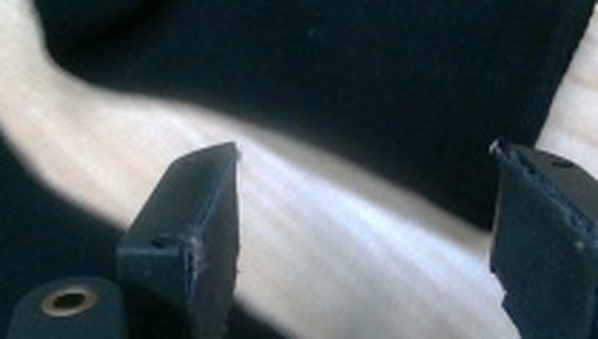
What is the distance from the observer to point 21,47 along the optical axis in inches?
7.44

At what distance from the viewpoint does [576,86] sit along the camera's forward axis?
16.1 cm

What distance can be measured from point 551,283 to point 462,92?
0.084 metres

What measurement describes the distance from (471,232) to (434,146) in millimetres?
23

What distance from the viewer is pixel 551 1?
0.547 ft

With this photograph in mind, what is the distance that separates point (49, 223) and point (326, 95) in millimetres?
77

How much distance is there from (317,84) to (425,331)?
6.9 cm

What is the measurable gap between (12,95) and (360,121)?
10.2 cm

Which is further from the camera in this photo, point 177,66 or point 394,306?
point 177,66

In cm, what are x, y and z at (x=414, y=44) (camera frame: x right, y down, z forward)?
(3.1, -3.4, 16.7)

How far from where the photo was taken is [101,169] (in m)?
0.166

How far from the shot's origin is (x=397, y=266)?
0.473ft

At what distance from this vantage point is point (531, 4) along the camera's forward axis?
6.61 inches

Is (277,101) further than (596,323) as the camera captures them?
Yes

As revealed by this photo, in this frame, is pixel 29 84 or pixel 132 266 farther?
pixel 29 84

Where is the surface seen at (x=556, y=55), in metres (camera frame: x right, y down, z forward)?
(0.067, -0.030, 0.159)

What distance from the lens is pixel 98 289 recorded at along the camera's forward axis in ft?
0.236

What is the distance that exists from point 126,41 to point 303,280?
0.090 metres

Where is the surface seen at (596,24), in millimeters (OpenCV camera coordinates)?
(82, -40, 169)

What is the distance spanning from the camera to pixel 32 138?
6.79 inches

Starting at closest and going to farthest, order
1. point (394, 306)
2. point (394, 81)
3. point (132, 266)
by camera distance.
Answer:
point (132, 266) < point (394, 306) < point (394, 81)

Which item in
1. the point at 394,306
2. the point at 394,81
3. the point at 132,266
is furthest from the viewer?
the point at 394,81

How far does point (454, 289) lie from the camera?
0.140 meters
